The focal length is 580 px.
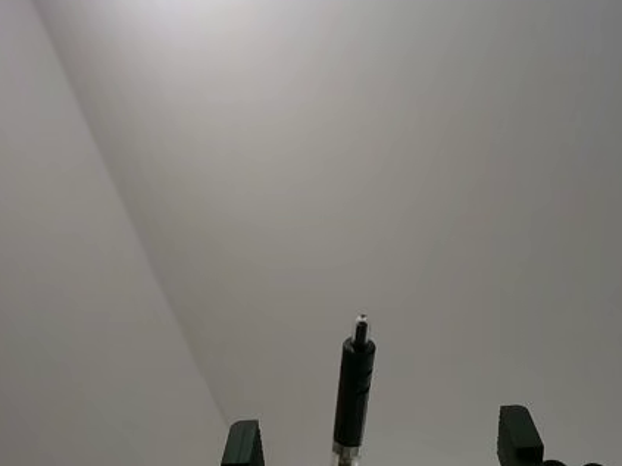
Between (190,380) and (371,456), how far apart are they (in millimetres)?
302

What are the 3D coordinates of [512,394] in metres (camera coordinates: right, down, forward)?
(0.217, 0.174, 0.598)

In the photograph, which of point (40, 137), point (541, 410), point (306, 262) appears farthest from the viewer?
point (40, 137)

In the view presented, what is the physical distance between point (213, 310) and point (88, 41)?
1.437 feet

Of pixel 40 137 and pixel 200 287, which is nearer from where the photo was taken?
pixel 40 137

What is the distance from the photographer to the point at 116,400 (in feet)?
2.653

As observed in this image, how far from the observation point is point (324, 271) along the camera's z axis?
2.389 feet

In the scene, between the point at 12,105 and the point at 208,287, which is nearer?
the point at 12,105

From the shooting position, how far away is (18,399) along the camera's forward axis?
28.32 inches

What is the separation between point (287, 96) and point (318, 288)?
0.242 metres

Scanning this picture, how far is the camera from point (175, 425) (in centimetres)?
86.6

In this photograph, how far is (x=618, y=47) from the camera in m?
0.431

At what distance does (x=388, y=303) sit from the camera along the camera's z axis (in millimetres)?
677

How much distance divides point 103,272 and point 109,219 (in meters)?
0.079

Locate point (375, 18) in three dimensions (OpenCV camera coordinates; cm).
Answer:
(6.3, -20.7, 56.4)

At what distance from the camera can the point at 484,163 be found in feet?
1.778

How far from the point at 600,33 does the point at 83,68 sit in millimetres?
744

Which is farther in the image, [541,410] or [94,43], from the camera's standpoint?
[94,43]

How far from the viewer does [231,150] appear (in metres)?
0.762

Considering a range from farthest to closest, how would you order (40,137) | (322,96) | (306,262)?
(40,137), (306,262), (322,96)

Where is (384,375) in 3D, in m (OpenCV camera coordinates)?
(0.093, 0.180, 0.718)

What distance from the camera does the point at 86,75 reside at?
3.011 ft

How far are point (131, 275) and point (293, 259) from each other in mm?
262
